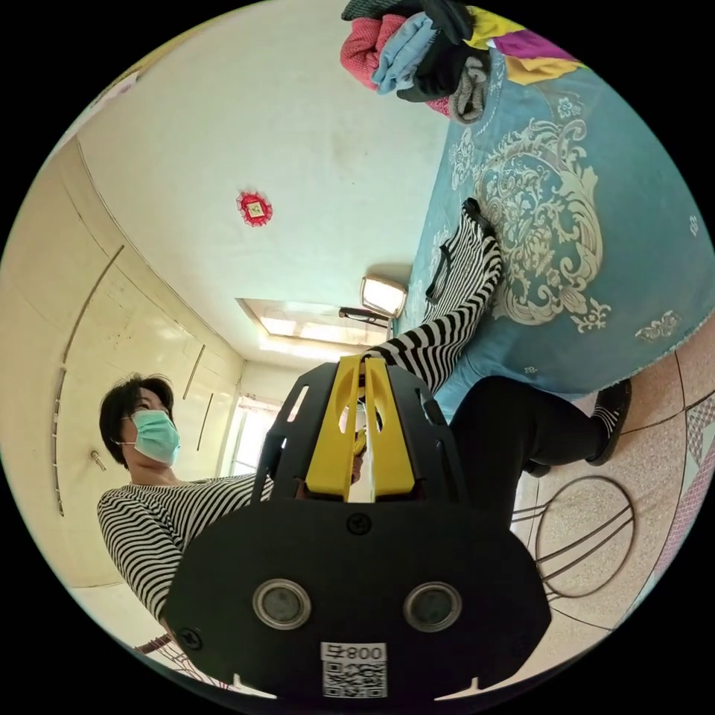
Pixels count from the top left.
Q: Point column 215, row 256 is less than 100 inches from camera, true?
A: yes
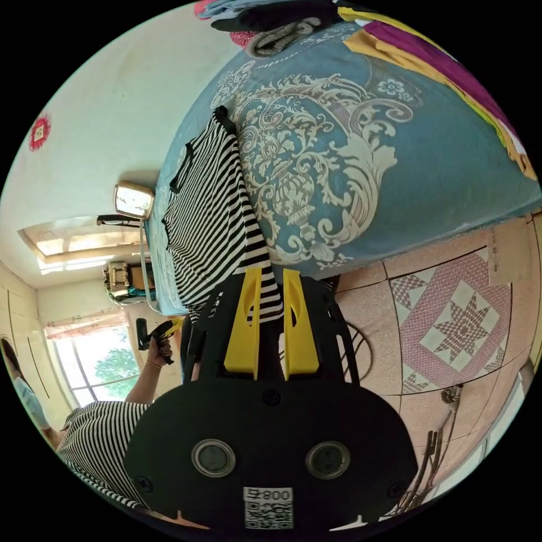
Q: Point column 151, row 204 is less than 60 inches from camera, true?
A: yes
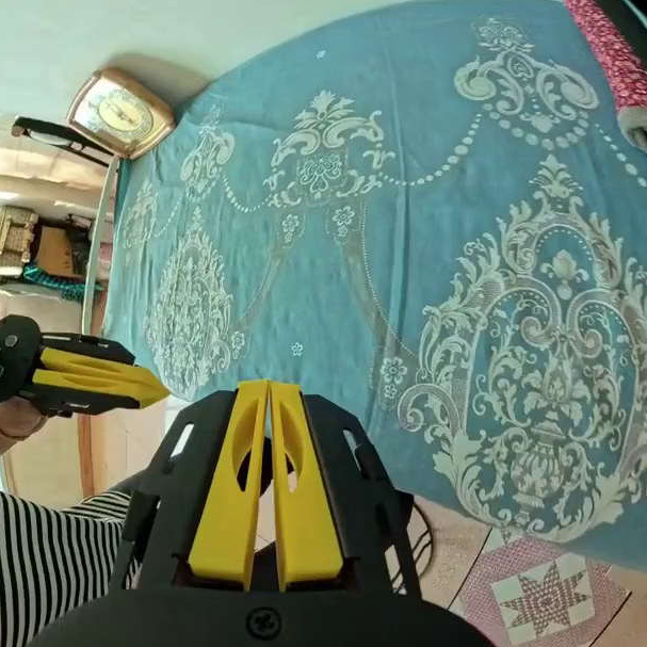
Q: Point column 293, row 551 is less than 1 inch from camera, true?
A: no
